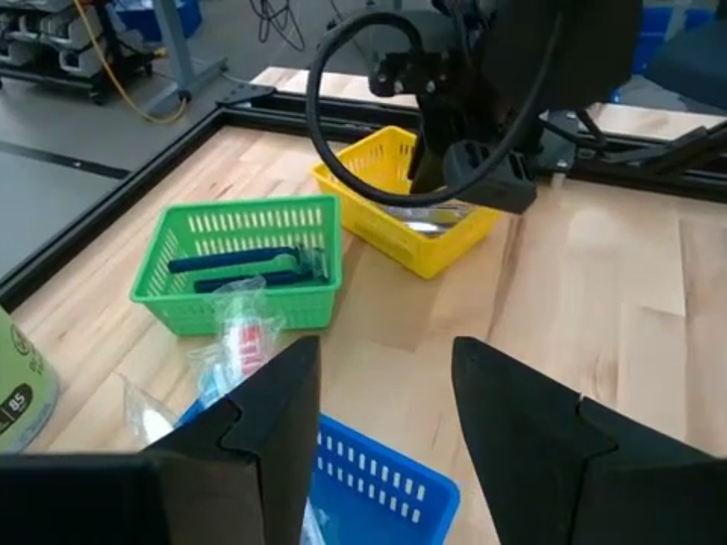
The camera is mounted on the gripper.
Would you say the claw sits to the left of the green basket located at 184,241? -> no
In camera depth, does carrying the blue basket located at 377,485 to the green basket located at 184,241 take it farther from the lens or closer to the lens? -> farther
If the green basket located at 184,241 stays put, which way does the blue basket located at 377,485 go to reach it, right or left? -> left
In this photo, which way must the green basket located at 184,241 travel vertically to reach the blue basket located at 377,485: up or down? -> down
